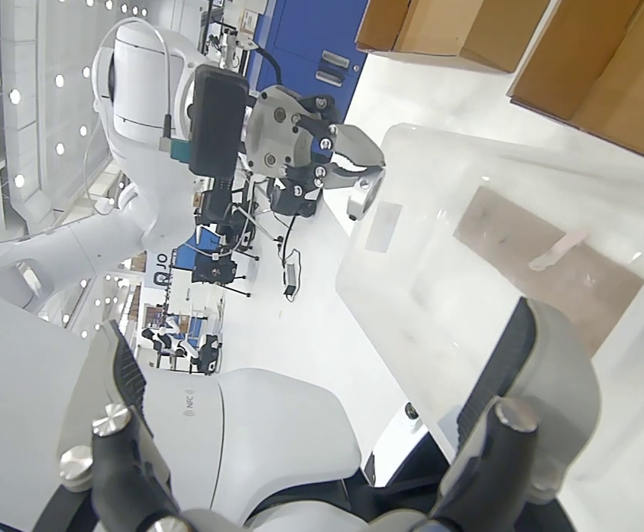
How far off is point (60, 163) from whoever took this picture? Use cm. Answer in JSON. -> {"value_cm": 540}
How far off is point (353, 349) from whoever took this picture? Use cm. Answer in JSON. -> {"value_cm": 197}
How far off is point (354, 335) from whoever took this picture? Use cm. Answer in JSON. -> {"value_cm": 199}
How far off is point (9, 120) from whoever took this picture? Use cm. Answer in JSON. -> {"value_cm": 425}
